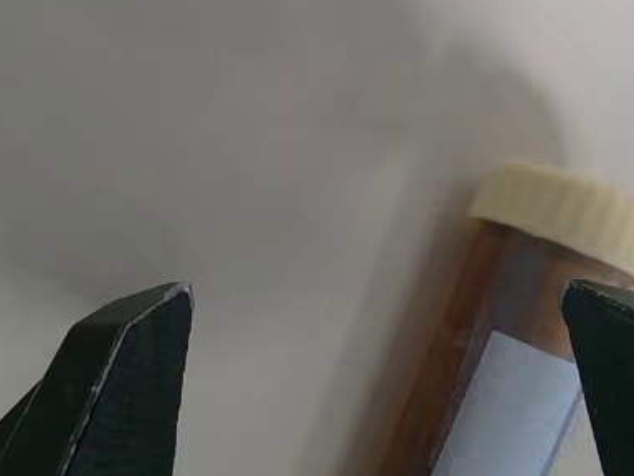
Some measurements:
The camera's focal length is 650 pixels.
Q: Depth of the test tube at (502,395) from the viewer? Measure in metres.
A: It's 0.122 m away.
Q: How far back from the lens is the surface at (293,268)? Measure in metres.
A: 0.123 m.
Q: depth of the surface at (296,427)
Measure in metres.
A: Approximately 0.129 m.
